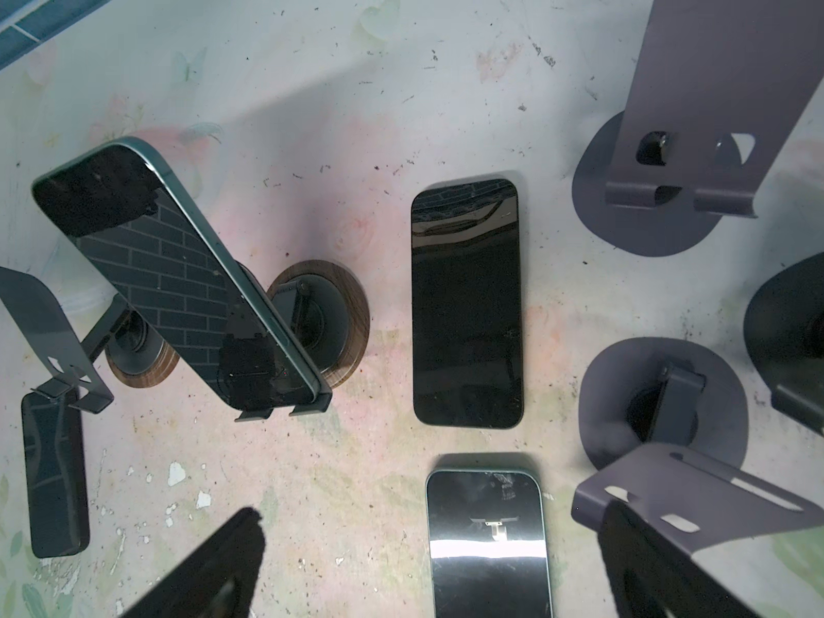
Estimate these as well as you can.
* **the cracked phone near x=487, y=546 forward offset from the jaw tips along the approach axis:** 7.0 cm
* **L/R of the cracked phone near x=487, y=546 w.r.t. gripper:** Right
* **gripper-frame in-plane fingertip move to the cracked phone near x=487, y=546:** 3.9 cm to the right, 12.1 cm down
